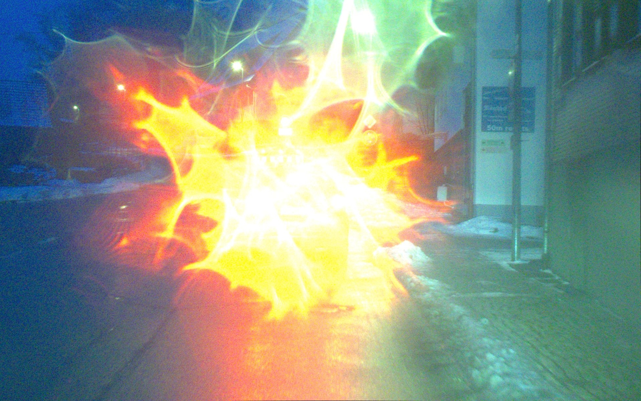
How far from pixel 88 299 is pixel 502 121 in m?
14.7

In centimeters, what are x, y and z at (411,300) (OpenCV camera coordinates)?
(113, 125, 1389)

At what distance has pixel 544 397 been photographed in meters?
7.52

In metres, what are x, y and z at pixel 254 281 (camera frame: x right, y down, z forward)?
(-0.88, 1.16, 15.63)

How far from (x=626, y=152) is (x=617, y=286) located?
1389mm

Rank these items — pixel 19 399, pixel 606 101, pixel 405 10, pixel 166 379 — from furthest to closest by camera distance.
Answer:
pixel 405 10
pixel 606 101
pixel 166 379
pixel 19 399

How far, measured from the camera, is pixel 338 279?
56.3ft

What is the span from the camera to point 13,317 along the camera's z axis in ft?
39.7

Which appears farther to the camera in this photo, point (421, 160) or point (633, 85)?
point (421, 160)

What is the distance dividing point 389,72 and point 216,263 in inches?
1506

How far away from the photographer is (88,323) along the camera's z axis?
11631 mm

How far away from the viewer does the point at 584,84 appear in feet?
46.0

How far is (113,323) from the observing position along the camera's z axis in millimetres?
11742

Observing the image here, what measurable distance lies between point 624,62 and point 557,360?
415cm

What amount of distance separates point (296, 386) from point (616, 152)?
5.04m

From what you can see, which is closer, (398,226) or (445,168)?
(398,226)

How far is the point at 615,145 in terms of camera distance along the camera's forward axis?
12024mm

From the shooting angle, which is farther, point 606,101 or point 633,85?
point 606,101

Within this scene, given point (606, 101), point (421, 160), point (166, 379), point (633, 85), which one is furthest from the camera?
point (421, 160)

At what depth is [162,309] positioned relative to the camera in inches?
514

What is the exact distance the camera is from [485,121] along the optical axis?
86.8 ft

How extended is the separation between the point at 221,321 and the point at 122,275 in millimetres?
4516

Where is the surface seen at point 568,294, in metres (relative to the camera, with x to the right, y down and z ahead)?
(3.07, 1.20, 14.05)
